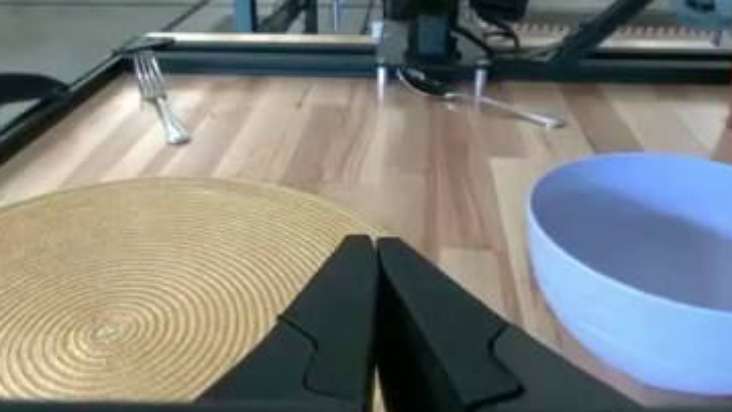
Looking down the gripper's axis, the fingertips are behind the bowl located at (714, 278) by 8.9 inches.
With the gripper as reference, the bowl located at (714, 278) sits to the right.
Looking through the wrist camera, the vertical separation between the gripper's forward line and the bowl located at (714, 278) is 5.2 inches down.
